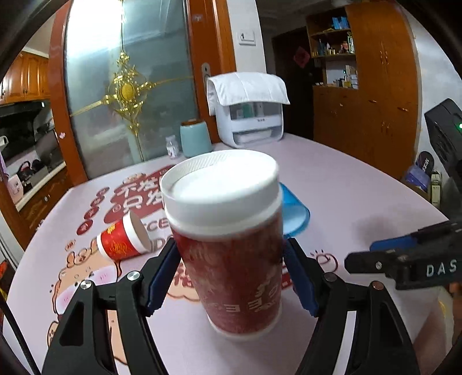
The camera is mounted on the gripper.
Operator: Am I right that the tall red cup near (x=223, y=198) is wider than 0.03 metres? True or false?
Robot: true
